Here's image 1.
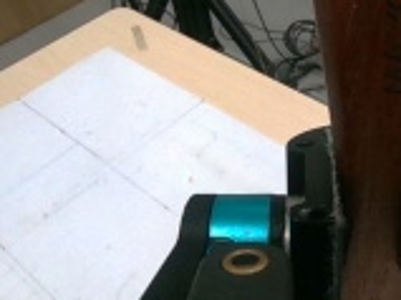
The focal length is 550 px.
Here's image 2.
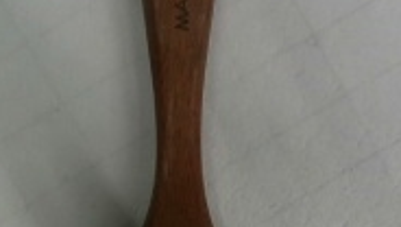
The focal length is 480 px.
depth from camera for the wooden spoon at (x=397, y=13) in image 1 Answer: 6.4 cm
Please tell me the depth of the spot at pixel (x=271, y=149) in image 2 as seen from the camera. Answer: 14.0 cm
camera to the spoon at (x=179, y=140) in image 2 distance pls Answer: 12.1 cm
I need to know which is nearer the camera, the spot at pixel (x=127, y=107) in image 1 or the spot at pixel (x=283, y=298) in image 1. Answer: the spot at pixel (x=283, y=298) in image 1
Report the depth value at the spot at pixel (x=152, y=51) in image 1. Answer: 76.8 cm
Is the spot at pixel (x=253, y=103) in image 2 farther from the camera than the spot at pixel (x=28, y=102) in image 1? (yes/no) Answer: no
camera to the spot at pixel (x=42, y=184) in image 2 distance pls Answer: 13.0 cm
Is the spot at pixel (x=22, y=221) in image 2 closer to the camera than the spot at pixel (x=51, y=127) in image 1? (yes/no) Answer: yes
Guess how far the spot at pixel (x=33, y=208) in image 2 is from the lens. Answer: 13.0 cm
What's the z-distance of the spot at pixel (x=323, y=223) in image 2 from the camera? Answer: 14.3 cm
